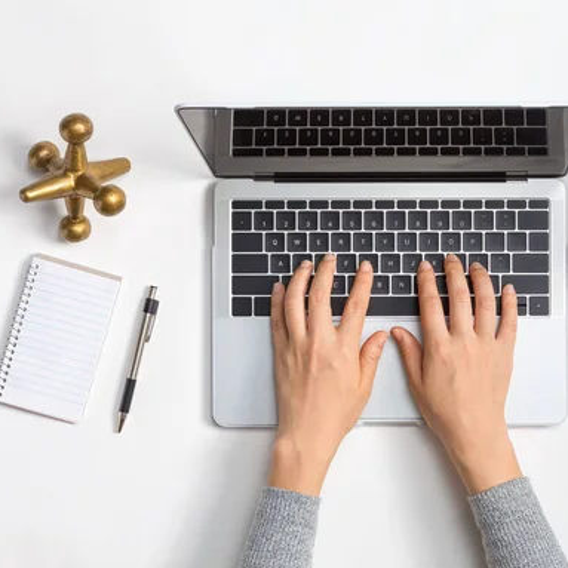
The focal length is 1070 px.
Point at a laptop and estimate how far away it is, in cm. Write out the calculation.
Pixel: (390, 227)
Opposite edges: (215, 236), (565, 227)
Span in the image = sqrt((565 - 215)**2 + (236 - 227)**2) = 350 px
Real span ~ 29.9 cm
Depth = focal length * real span / span in the image = 1070 * 29.9 / 350 = 91.4 cm
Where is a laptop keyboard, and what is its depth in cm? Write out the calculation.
Pixel: (390, 249)
Opposite edges: (233, 249), (547, 246)
Span in the image = sqrt((547 - 233)**2 + (249 - 246)**2) = 314 px
Real span ~ 26.8 cm
Depth = focal length * real span / span in the image = 1070 * 26.8 / 314 = 91.3 cm
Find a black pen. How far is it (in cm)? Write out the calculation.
Pixel: (138, 353)
Opposite edges: (119, 432), (154, 286)
Span in the image = sqrt((154 - 119)**2 + (432 - 286)**2) = 150 px
Real span ~ 12.9 cm
Depth = focal length * real span / span in the image = 1070 * 12.9 / 150 = 92.0 cm
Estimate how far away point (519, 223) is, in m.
0.916
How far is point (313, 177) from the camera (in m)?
0.918
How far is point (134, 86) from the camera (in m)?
0.942
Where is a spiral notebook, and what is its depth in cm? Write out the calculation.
Pixel: (57, 338)
Opposite edges: (36, 411), (76, 264)
Span in the image = sqrt((76 - 36)**2 + (411 - 264)**2) = 152 px
Real span ~ 13.2 cm
Depth = focal length * real span / span in the image = 1070 * 13.2 / 152 = 92.9 cm
